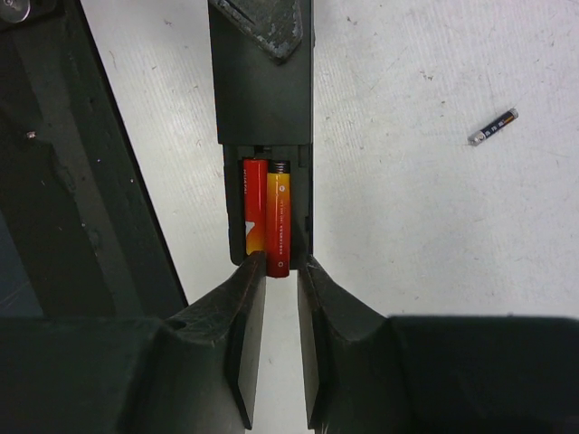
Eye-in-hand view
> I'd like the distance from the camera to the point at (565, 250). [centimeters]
It's roughly 32.0 centimeters from the lens.
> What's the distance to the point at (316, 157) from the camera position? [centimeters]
I'd estimate 31.4 centimeters.
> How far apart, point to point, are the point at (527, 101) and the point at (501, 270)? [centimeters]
Estimated: 15.1 centimeters.
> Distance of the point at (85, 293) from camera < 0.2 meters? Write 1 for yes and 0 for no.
0
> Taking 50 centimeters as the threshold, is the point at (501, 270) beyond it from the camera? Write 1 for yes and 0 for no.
0
